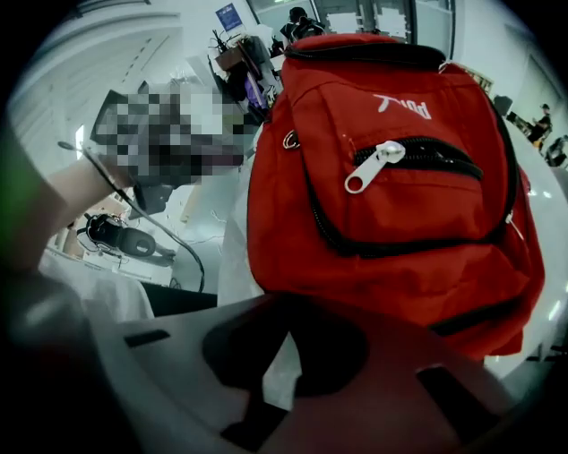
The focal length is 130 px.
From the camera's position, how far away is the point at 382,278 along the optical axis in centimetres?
6.6

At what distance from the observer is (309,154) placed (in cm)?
10.4

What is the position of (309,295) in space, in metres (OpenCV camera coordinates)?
(0.021, 0.057, 0.103)

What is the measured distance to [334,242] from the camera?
0.300 ft

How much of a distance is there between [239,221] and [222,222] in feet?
4.57

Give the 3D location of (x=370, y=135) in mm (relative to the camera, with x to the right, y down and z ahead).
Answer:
(58, -62, 71)

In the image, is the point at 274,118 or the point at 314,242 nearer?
the point at 314,242

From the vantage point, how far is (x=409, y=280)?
59 mm

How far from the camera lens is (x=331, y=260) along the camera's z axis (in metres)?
0.09

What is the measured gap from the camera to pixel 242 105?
1.77 metres

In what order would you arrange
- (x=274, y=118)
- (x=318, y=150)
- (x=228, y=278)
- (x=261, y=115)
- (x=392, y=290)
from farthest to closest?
(x=261, y=115), (x=274, y=118), (x=228, y=278), (x=318, y=150), (x=392, y=290)

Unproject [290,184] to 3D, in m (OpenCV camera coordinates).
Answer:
(0.007, -0.045, 0.136)

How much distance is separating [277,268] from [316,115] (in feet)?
0.45

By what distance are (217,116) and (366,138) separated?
2.91 meters

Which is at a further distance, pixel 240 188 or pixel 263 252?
pixel 240 188

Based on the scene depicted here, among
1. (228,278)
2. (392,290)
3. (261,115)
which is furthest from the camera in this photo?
(261,115)

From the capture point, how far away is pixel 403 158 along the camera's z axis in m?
0.06

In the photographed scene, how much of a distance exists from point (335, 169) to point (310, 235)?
0.177ft

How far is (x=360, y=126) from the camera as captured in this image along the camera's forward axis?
7.4 centimetres

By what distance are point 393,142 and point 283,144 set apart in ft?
0.45

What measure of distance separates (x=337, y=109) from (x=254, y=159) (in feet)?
0.37

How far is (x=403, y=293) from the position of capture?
0.06 metres

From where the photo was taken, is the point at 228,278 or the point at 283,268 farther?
the point at 228,278
